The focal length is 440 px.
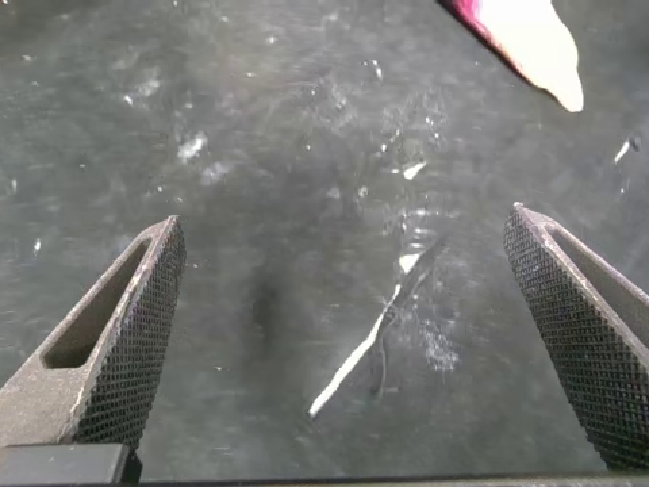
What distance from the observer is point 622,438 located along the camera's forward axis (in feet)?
0.263

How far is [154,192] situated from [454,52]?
0.583 ft

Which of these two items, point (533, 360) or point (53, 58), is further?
point (533, 360)

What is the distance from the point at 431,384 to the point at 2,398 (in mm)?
169

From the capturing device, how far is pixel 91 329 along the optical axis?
84 millimetres

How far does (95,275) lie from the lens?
0.570ft

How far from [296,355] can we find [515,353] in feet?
0.351

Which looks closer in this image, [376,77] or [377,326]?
[377,326]

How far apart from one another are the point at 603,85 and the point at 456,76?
98 millimetres

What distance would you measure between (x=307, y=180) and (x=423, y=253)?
0.216ft

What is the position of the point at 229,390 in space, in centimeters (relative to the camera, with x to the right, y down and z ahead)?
(-3.9, 6.0, 17.7)

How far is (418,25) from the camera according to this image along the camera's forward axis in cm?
24.1

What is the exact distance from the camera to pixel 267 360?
0.183 m

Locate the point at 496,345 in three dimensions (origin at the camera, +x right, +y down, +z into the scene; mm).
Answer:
(82, 49, 211)

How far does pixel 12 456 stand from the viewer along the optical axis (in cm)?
6.1

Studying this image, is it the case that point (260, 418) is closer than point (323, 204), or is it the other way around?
point (260, 418)

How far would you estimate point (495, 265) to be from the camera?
0.723ft

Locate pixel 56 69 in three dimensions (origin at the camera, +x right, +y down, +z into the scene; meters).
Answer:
(-0.119, -0.077, 0.188)

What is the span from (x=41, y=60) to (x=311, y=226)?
0.141 meters

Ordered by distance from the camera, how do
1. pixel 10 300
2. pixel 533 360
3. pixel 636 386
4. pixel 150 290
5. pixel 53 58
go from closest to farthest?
pixel 636 386 < pixel 150 290 < pixel 10 300 < pixel 53 58 < pixel 533 360

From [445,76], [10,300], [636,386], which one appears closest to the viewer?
[636,386]

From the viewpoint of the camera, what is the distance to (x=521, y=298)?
220 millimetres

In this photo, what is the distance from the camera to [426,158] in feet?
0.734
